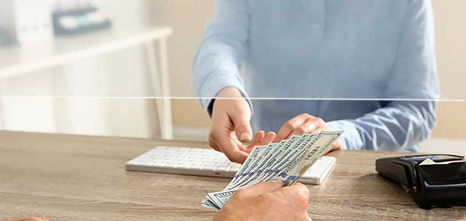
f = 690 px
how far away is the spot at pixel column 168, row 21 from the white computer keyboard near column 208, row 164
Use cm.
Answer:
22.5cm
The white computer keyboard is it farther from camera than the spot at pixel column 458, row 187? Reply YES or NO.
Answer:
YES
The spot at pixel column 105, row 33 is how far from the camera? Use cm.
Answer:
78.0cm
